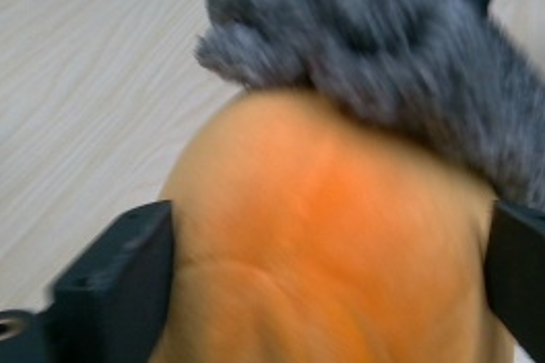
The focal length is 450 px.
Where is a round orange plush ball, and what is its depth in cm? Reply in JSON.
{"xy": [335, 345], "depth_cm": 7.9}
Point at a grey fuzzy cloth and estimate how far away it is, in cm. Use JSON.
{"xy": [341, 23], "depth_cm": 10.3}
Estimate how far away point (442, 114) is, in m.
0.11
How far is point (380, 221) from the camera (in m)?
0.09
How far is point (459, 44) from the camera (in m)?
0.10
